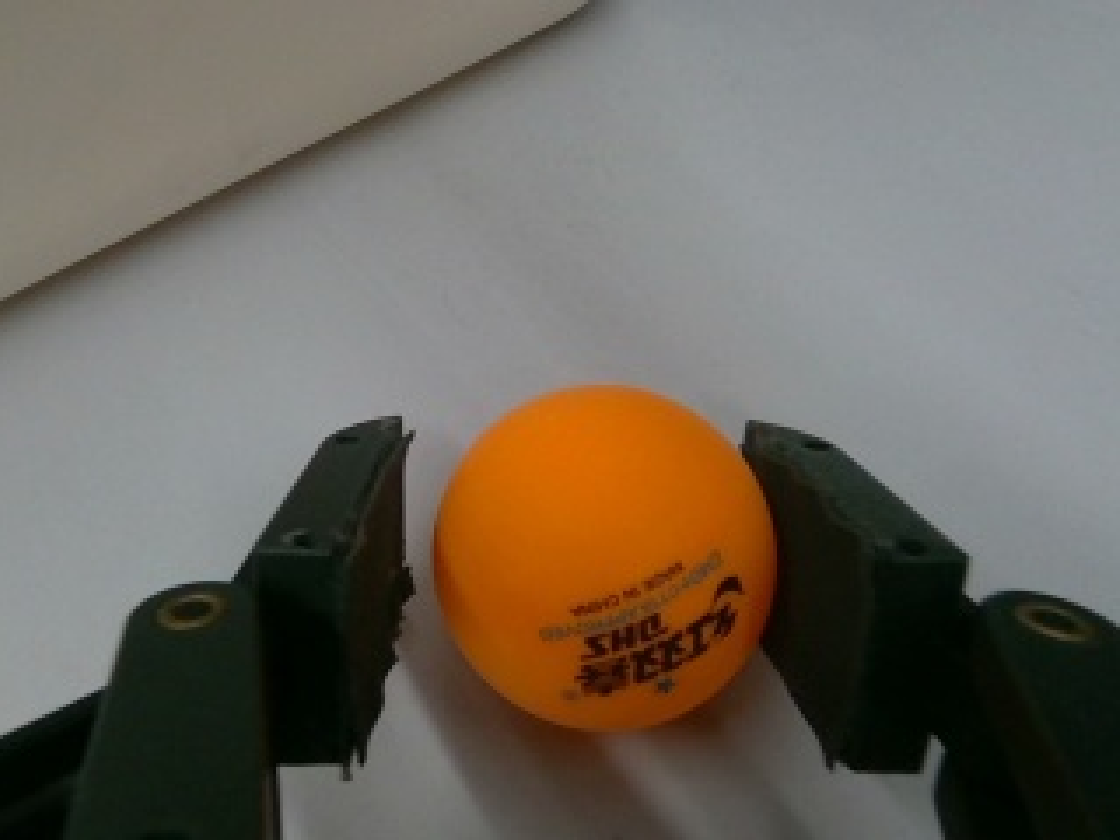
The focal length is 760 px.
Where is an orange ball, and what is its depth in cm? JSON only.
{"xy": [603, 523], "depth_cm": 6.4}
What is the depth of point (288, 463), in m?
0.123
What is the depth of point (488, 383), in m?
0.130
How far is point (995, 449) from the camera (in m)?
0.119
